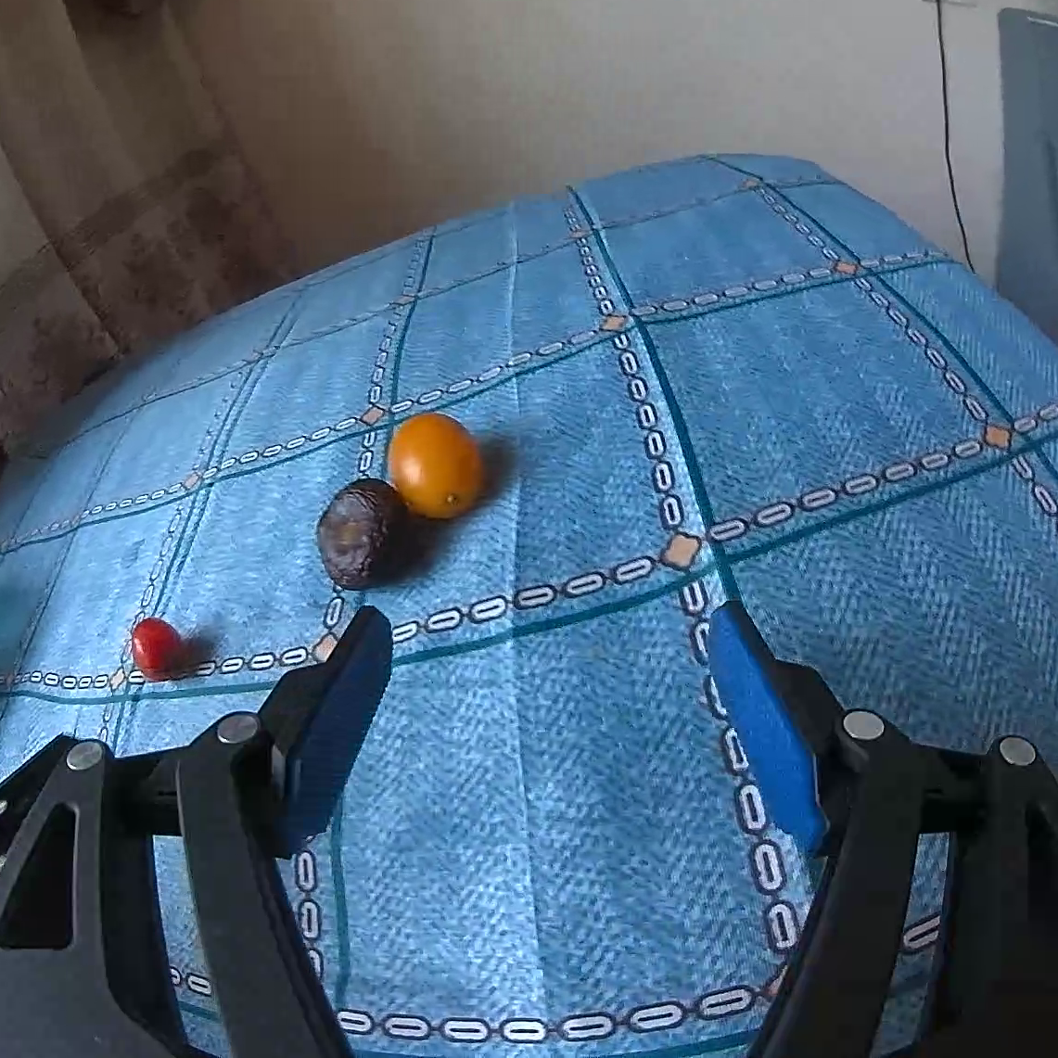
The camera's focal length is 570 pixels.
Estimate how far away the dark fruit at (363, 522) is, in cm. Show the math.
Real size ≈ 4.0 cm
Edges: (363, 478), (363, 590)
Apparent size = 590 - 478 = 112 px
Distance = focal length · real size / apparent size = 570 · 4.0 / 112 = 20.4 cm
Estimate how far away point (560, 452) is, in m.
0.219
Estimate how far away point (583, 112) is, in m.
0.930
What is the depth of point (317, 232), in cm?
104.4
